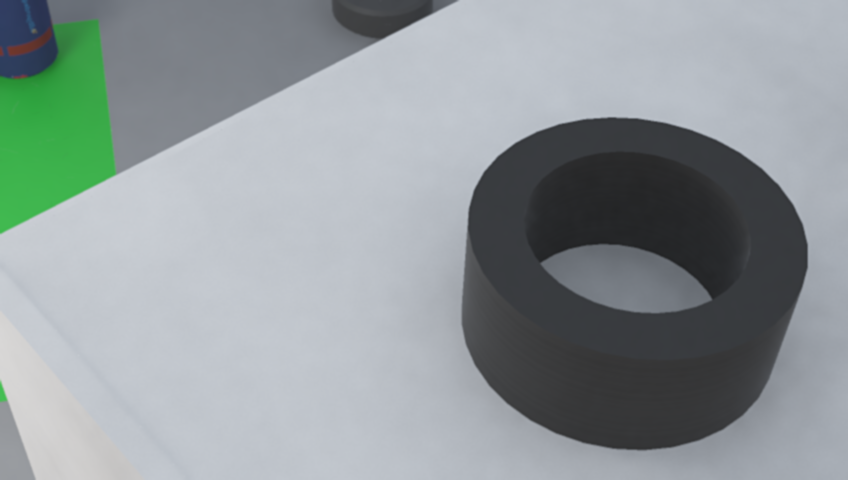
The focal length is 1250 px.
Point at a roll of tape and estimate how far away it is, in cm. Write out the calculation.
Pixel: (606, 350)
Edge pixels: (466, 239), (787, 327)
Apparent size = √((787 − 466)² + (327 − 239)²) = 333 px
Physical size ≈ 10.7 cm
Depth = focal length × physical size ÷ apparent size = 1250 × 10.7 ÷ 333 = 40.2 cm
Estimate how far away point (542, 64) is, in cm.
55.9
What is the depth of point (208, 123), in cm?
119.8
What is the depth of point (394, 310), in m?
0.46
